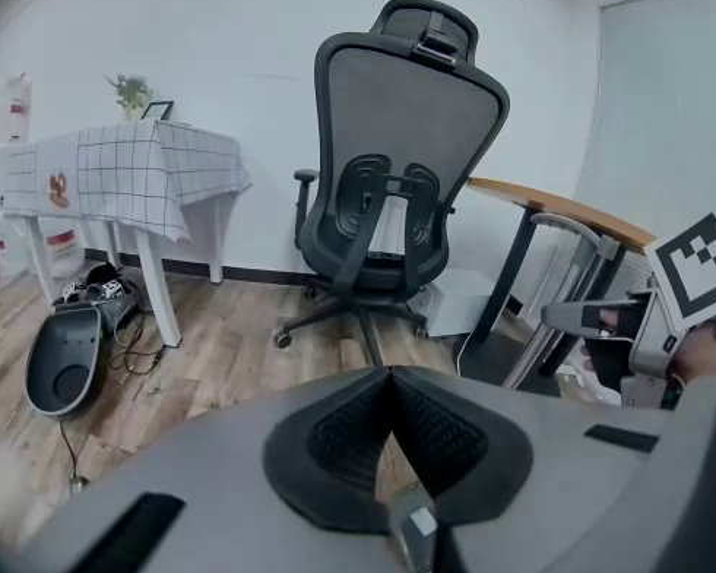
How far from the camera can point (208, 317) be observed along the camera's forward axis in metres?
0.904

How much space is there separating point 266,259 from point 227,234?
0.243 m

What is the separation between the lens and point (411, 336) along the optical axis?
1040 millimetres

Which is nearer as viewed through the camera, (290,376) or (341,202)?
(341,202)

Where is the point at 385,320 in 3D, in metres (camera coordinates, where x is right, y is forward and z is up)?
(0.133, 1.111, -0.175)

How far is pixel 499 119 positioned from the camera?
0.407 meters

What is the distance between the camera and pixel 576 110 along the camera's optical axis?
2.303ft

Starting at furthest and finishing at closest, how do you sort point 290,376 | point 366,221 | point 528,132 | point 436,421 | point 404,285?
1. point 528,132
2. point 290,376
3. point 404,285
4. point 366,221
5. point 436,421

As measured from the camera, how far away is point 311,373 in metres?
0.785

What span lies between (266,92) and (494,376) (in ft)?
5.374

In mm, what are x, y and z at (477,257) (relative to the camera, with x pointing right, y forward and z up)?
(743, 1256, 169)

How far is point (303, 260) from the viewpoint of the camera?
1.189m

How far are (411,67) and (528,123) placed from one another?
42.24 inches

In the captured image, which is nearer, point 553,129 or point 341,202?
point 341,202

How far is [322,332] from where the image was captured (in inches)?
38.23

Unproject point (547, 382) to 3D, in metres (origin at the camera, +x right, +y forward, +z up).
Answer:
(0.903, 0.830, -0.506)

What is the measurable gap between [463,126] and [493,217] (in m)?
0.881

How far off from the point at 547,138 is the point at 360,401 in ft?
5.418

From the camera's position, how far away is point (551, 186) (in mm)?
971

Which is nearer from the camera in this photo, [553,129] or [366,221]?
[366,221]

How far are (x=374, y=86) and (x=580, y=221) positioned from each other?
528 millimetres

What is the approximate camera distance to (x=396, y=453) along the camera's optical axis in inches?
22.60

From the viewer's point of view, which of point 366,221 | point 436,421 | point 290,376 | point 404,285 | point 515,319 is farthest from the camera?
point 515,319
